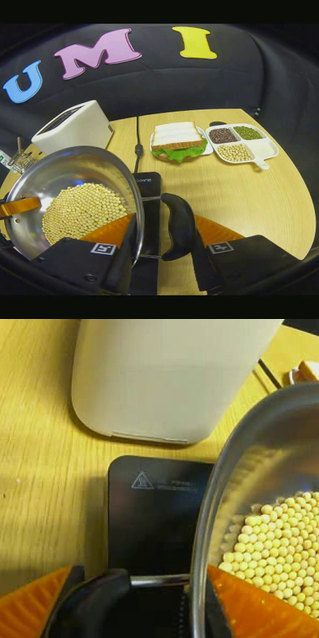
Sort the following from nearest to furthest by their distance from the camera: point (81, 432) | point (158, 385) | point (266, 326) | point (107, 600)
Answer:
point (107, 600)
point (266, 326)
point (158, 385)
point (81, 432)

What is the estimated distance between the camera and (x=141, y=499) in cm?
19.9

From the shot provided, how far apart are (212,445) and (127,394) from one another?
0.359 ft

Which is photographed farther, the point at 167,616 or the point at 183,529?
the point at 183,529

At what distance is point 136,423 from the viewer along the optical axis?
25.4 centimetres

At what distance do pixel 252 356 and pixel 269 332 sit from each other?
23mm

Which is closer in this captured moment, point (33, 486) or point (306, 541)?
point (306, 541)

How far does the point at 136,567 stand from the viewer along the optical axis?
0.174 m

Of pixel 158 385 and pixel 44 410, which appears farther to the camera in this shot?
pixel 44 410

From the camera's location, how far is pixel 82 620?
10.4cm

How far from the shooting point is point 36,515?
226 millimetres

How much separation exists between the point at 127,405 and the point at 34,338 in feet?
0.583

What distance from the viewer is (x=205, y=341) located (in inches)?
7.37

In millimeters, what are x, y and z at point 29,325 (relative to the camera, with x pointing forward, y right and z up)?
(332, -147, 190)

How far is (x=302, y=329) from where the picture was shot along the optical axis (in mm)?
680

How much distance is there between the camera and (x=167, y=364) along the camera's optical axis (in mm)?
203

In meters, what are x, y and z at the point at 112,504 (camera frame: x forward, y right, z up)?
(0.193, -0.026, -0.017)

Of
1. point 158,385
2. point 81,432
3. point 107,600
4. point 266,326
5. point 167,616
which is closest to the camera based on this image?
point 107,600

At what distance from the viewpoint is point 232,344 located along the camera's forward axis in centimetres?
19.2

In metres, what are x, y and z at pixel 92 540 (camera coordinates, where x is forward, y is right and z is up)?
(0.229, -0.044, -0.048)

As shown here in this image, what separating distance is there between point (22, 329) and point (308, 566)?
36.8cm

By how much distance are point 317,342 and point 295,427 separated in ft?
1.272

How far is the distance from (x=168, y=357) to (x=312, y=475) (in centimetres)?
13.7
